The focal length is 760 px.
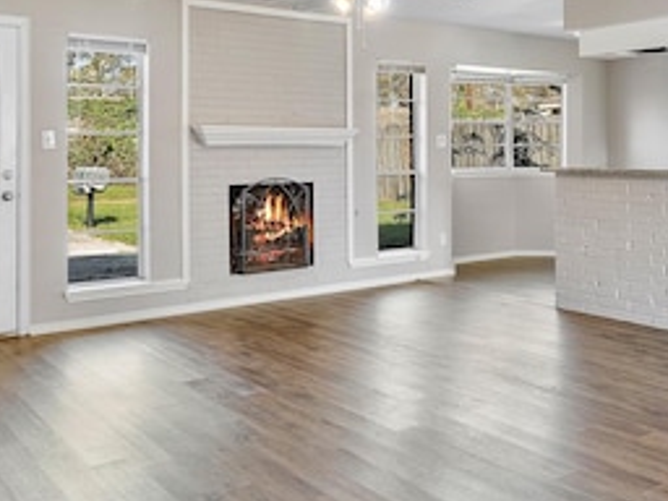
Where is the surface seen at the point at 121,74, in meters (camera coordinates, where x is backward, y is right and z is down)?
(-5.73, -1.64, -1.37)

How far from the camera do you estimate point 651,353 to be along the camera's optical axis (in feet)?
15.7

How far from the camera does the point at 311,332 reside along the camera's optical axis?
5372 millimetres

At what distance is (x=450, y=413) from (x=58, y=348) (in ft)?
8.74

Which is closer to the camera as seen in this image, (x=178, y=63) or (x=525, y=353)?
(x=525, y=353)

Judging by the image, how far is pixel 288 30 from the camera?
6.37 meters

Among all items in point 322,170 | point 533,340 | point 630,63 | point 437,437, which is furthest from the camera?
point 630,63

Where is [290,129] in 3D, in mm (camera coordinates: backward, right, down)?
(-6382, -366, -1050)

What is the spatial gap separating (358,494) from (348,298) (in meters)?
3.68

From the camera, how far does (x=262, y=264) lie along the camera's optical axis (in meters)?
6.44

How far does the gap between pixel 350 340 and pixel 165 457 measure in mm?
2084

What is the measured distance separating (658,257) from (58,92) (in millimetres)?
4403

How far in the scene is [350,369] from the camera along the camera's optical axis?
4.50 m

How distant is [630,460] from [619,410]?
0.61 metres

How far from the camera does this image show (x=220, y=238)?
615 centimetres

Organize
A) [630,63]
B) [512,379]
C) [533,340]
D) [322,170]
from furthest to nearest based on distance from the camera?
[630,63], [322,170], [533,340], [512,379]

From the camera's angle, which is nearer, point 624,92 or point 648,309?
point 648,309

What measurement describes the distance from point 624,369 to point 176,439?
2561mm

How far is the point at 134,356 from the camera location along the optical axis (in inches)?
190

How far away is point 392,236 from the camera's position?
302 inches

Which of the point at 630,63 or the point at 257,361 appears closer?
the point at 257,361

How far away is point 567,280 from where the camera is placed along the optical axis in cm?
606

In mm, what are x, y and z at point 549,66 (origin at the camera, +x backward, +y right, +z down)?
(-8410, 2442, -2103)
